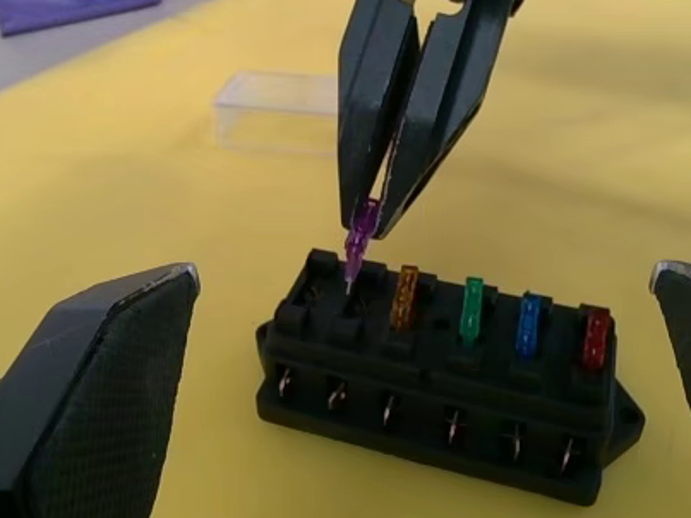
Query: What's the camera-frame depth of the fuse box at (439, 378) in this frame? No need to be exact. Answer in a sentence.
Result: The fuse box at (439, 378) appears at a camera distance of 0.17 metres.
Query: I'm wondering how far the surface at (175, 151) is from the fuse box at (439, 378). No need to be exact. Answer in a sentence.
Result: The Euclidean distance from the fuse box at (439, 378) to the surface at (175, 151) measures 0.19 metres.
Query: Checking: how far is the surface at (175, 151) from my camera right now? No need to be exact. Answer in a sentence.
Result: Relative to the camera, the surface at (175, 151) sits at a depth of 0.31 metres.
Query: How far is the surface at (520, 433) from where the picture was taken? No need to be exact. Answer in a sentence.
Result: From the viewpoint of this photo, the surface at (520, 433) is 0.17 metres away.
